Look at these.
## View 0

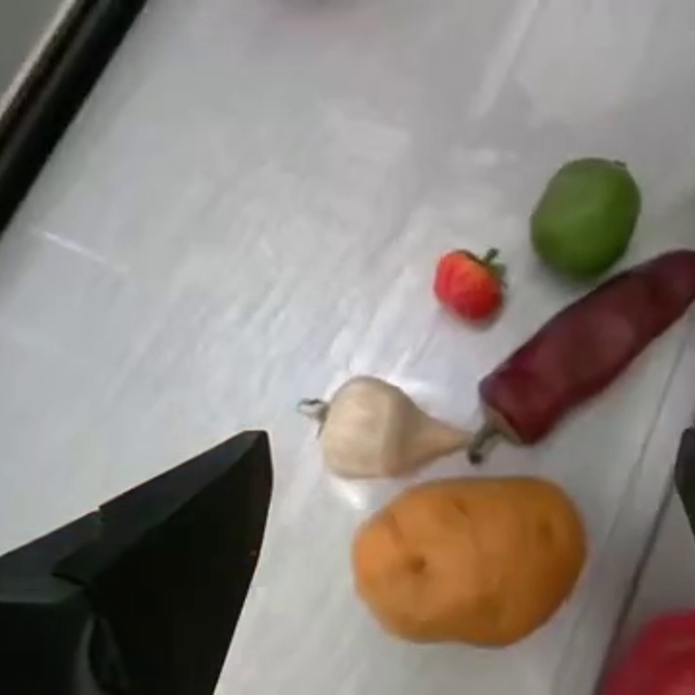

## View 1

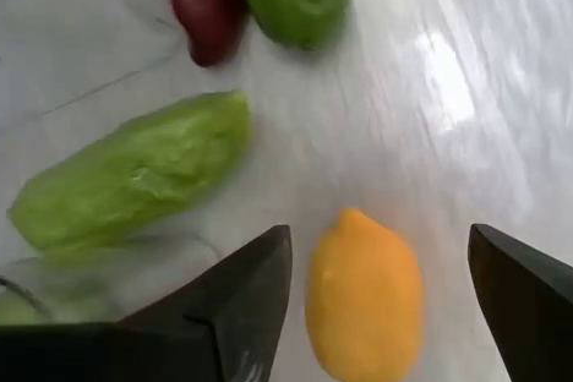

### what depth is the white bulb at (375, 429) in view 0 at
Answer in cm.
25.2

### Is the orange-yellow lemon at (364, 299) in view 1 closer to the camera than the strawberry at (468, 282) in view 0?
yes

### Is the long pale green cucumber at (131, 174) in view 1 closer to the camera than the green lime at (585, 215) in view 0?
yes

